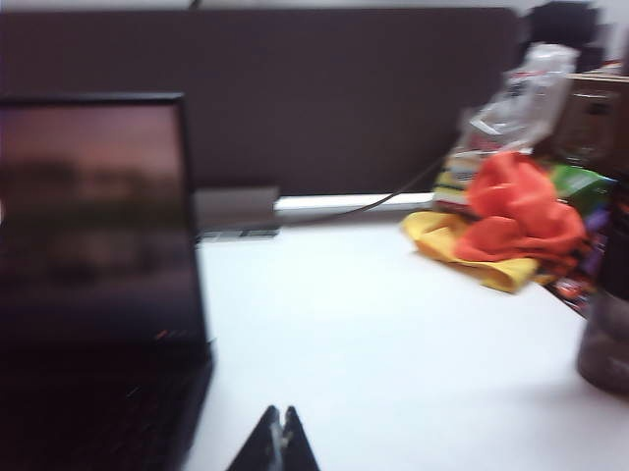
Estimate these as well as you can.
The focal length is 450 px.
the dark container @ (603,342) L/R: Right
end effector to the dark container @ (603,342) axial: 237mm
